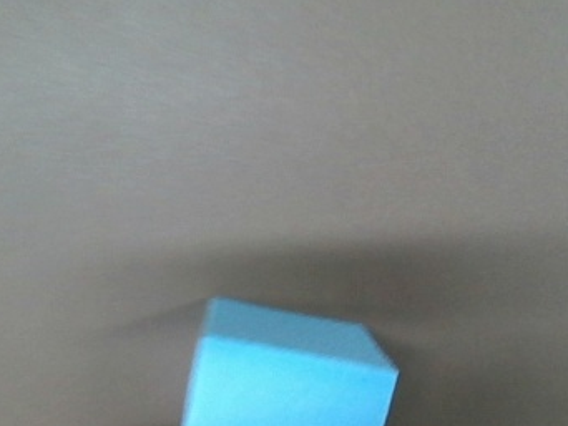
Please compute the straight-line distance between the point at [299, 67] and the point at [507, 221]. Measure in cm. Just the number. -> 9.2
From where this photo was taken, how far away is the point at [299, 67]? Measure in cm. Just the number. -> 22.5
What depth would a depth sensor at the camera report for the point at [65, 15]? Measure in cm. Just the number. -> 21.7
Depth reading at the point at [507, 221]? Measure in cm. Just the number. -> 23.4
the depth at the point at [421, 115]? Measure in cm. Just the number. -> 22.9
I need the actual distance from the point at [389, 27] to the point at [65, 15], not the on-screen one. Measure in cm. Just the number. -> 10.7
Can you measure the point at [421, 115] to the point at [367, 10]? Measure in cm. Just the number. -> 3.9
